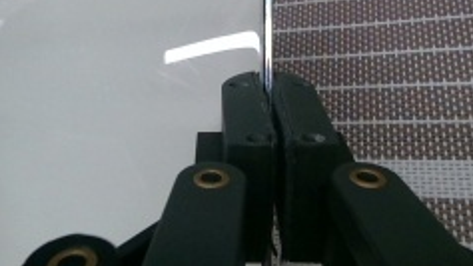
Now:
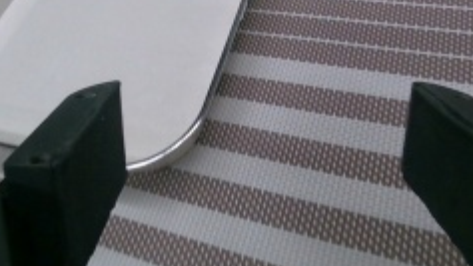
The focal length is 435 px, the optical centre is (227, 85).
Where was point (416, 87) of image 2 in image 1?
on the gripper
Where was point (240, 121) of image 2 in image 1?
out of view
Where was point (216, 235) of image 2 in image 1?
out of view
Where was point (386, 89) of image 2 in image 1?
out of view
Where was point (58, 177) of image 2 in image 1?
on the gripper
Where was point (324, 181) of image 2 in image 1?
out of view
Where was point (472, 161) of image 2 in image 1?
on the gripper
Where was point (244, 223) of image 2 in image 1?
out of view
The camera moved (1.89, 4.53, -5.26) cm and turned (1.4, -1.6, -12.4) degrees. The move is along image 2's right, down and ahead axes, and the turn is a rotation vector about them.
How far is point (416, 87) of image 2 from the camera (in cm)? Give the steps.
Match in image 1: it moves with the camera, so can't triangulate
Depth by eye ≈ 9.4 cm
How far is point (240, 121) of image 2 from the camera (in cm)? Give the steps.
Match in image 1: out of view, so can't triangulate
Depth by eye ≈ 16.8 cm
